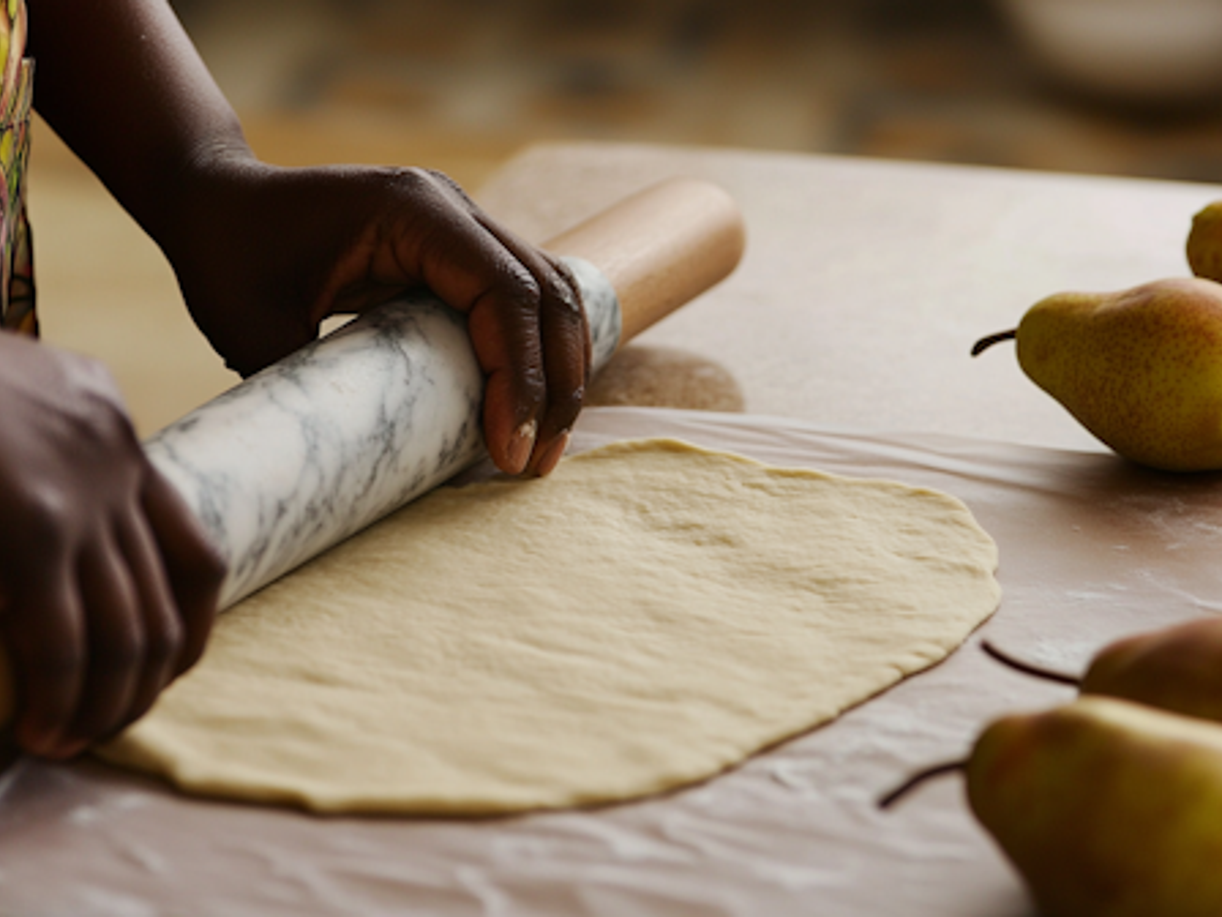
<question>Could you estimate how far the marble rolling pin is from the camera in cm?</question>
<answer>81.6 cm</answer>
<question>What's the end-to-end length of the rolled dough near (568, 637) in cm?</question>
<answer>32.2 cm</answer>
